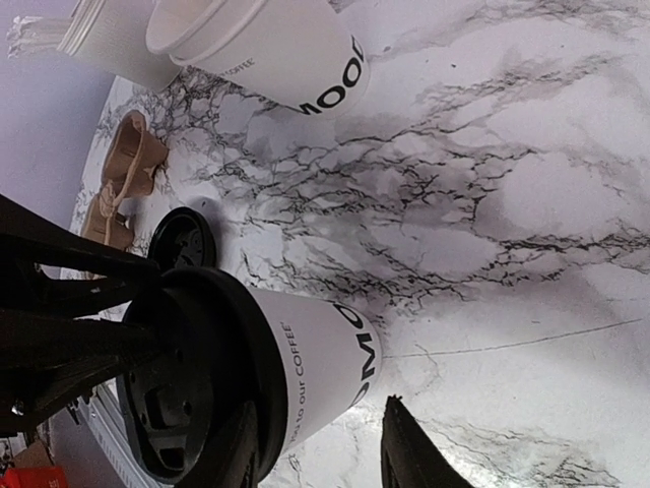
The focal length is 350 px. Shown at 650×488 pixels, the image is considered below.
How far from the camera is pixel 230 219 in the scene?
279mm

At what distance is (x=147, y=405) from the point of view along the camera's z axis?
105mm

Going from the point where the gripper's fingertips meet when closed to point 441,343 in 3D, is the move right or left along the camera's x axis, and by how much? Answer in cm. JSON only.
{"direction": "right", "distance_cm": 6.4}

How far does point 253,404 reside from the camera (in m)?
0.090

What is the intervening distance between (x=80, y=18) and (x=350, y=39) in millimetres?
303

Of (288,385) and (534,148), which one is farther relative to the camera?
(534,148)

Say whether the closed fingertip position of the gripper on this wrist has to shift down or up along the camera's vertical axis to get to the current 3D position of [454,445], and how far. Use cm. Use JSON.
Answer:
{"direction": "down", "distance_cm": 5.7}

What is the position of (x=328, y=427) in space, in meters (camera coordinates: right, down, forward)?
(0.007, 0.117, 0.200)

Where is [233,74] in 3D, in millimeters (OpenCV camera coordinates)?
(-44, -88, 168)

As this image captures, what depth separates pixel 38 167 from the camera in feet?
1.713

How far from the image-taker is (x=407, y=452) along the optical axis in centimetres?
6.7

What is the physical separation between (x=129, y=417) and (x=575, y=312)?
0.658 ft

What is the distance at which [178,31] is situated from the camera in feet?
0.541

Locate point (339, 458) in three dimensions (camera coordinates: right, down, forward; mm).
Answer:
(14, 136, 192)

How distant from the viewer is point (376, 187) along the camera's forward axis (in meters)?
0.207

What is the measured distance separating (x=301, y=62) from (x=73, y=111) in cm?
62.7

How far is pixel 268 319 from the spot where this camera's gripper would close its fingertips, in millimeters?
35

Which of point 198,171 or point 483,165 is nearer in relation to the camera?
point 483,165

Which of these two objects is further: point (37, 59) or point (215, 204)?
point (37, 59)

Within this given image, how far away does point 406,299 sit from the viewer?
0.186 meters

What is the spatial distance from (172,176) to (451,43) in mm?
291

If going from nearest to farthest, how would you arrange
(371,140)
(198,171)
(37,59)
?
(371,140), (198,171), (37,59)

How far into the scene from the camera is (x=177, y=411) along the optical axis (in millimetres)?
97

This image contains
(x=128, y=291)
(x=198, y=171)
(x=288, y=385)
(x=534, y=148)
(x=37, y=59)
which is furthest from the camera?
(x=37, y=59)

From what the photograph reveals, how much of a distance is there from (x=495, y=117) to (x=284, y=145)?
15.0 cm

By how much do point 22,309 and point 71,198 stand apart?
0.616 m

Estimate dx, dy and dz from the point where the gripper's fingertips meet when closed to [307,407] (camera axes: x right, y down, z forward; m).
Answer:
(-0.004, 0.004, 0.016)
